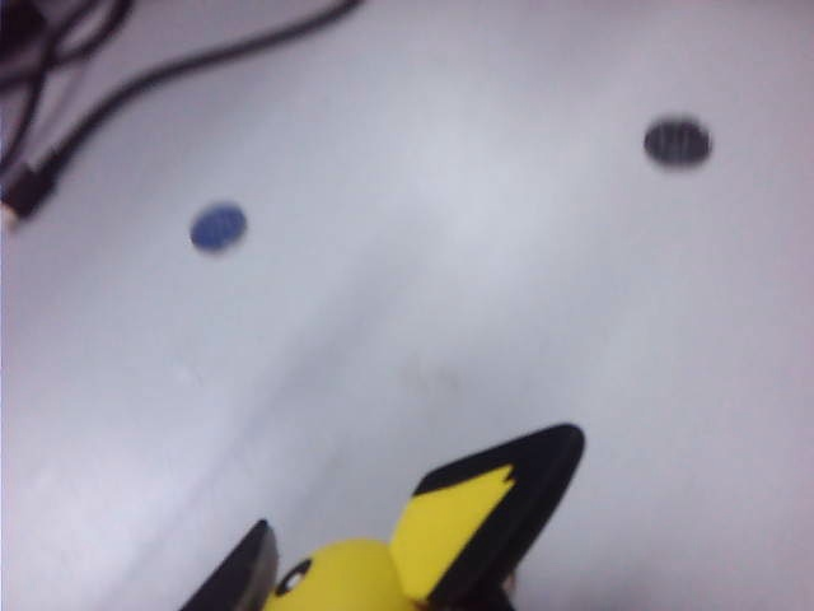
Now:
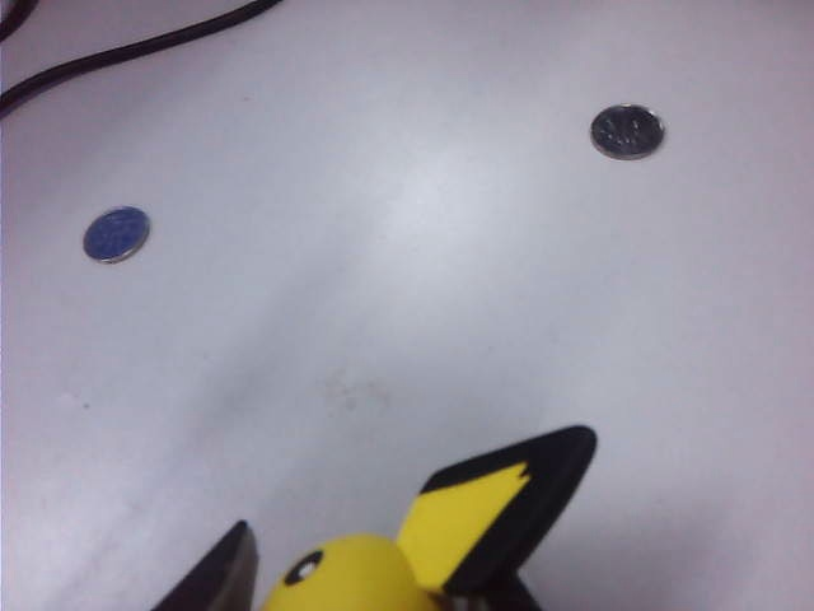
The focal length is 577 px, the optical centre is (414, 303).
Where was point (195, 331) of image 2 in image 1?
[287, 313]
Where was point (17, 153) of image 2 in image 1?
[125, 148]
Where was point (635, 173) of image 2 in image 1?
[682, 182]
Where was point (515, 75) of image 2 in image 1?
[574, 84]
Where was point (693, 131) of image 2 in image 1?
[740, 143]
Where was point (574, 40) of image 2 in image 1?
[631, 50]
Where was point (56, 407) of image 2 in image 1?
[174, 374]
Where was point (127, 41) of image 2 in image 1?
[218, 44]
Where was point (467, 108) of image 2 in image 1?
[528, 116]
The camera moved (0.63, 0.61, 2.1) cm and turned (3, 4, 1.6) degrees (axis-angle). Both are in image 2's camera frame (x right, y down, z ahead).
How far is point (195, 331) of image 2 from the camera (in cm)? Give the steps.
In image 1: (287, 313)
Lens distortion: small
Without the rotation = (287, 313) rotated by (-3, -4, -1.6) degrees = (244, 348)
Parallax in x = 244 − 195 = 49 px
Pixels from centre = 244 − 414 = -170 px
Depth = (focal length × move right − pixels from centre × move ahead) ÷ parallax = (577 × 0.63 − (-170) × 2.1) ÷ 49 = (363.51 − (-357)) ÷ 49 = 720.51 ÷ 49 = 14.7 cm
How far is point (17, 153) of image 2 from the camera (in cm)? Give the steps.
In image 1: (125, 148)
Lens distortion: small
Without the rotation = (125, 148) rotated by (-3, -4, -1.6) degrees = (73, 184)
Parallax in x = 73 − 17 = 56 px
Pixels from centre = 73 − 414 = -341 px
Depth = (focal length × move right − pixels from centre × move ahead) ÷ parallax = (577 × 0.63 − (-341) × 2.1) ÷ 56 = (363.51 − (-716.1)) ÷ 56 = 1079.61 ÷ 56 = 19.3 cm
